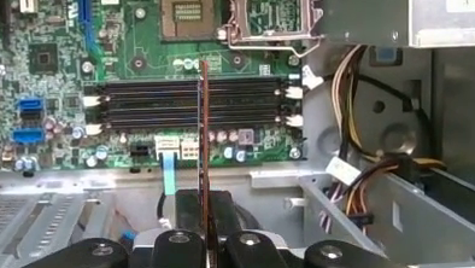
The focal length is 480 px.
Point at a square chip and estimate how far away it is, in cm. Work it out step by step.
Pixel: (188, 21)
Endpoints: (160, 13), (215, 13)
Span in pixels = 215 - 160 = 55 px
True span ~ 4.1 cm
Distance = focal length * true span / span in pixels = 480 * 4.1 / 55 = 35.8 cm
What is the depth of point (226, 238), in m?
0.123
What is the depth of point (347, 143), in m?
0.368
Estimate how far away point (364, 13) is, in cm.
26.9
